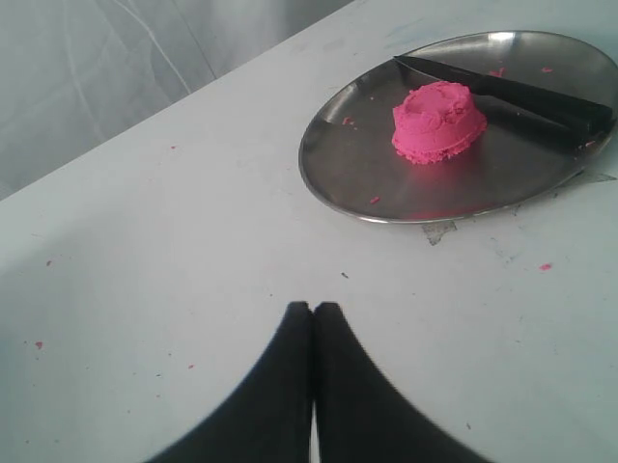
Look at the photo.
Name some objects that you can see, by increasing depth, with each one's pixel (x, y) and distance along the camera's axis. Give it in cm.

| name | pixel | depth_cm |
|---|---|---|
| black knife | [587, 119] | 32.8 |
| pink kinetic sand | [436, 122] | 36.4 |
| round metal plate | [349, 160] | 41.4 |

